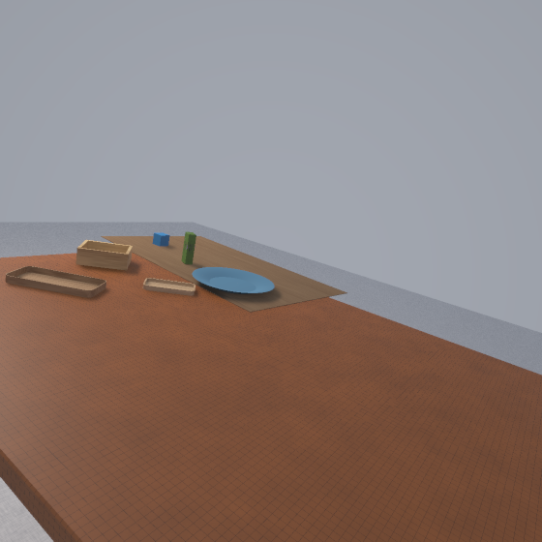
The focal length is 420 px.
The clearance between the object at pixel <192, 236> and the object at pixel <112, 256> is 14 cm.
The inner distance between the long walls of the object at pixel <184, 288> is 5 cm.
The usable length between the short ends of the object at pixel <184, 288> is 10 cm.
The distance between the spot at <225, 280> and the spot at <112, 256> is 27 cm.
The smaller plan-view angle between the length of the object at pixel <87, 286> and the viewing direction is 90°.
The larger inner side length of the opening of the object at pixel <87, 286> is 16 cm.
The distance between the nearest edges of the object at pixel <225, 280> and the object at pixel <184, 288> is 1 cm.
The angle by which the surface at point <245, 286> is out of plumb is 89°.
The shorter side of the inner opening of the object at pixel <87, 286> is 8 cm.
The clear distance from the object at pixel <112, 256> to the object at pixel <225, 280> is 15 cm.
